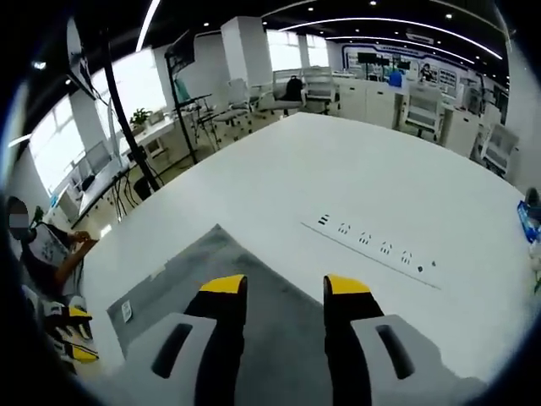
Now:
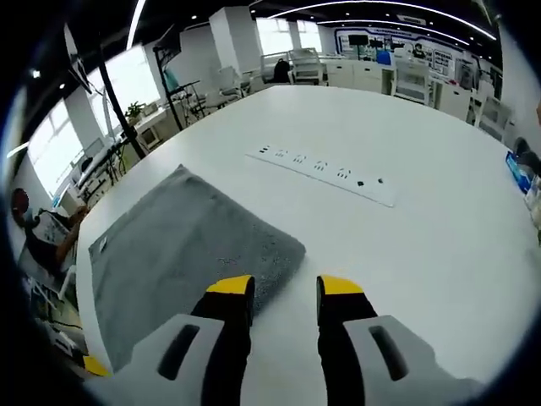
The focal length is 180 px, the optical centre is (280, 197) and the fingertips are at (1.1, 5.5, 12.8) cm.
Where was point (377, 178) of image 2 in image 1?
[430, 261]
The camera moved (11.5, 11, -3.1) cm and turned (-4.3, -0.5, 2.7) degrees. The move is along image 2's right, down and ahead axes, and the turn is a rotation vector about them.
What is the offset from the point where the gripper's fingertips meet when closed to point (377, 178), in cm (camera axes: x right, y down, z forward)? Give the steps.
In image 1: (430, 261)
Lens distortion: too large to triangulate
Depth ≈ 24.8 cm
Right of the camera ≈ 15.0 cm
Down from the camera ≈ -2.9 cm
Offset = (right, down, depth) - fingertips = (15.0, -2.9, 24.8) - (1.1, 5.5, 12.8) = (13.9, -8.4, 12.0) cm
Would the fingertips close on that exact spot? no
